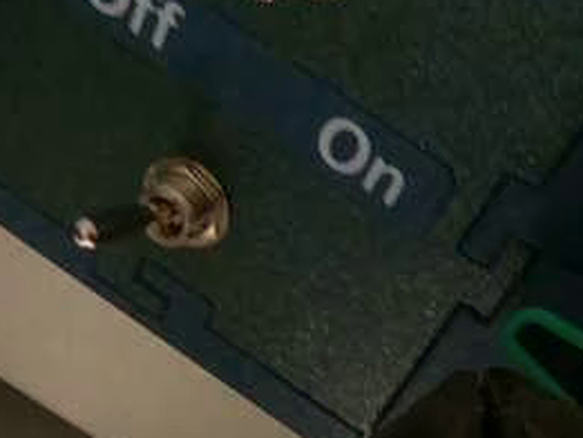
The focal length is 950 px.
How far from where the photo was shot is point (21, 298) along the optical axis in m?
0.329

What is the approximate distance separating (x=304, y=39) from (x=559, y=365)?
0.065 meters

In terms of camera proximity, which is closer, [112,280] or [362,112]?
[362,112]

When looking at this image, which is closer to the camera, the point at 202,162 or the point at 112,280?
the point at 202,162

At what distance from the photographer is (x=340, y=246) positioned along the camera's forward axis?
6.38 inches

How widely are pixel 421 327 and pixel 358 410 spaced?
0.024 m

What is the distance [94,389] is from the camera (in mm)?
334

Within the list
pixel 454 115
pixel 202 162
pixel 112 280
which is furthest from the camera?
pixel 112 280

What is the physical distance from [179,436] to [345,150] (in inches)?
7.72

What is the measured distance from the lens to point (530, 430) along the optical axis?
10.8 cm

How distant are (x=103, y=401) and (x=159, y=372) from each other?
0.030 meters

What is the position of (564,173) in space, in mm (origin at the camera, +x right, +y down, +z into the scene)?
(41, -7, 139)

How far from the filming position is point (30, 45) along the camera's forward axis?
17.4cm

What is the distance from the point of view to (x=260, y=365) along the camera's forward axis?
7.17 inches

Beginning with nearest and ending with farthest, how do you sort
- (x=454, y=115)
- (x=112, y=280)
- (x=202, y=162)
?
(x=454, y=115) < (x=202, y=162) < (x=112, y=280)

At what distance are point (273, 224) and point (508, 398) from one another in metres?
0.059

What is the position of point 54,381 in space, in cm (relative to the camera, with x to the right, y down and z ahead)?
(-8.0, 5.7, 34.1)

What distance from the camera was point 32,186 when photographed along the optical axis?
7.42 inches

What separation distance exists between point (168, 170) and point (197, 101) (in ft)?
0.047

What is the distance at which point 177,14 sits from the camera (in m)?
0.158

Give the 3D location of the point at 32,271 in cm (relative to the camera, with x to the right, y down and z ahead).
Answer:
(-8.2, 1.7, 31.9)

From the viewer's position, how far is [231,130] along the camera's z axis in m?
0.163
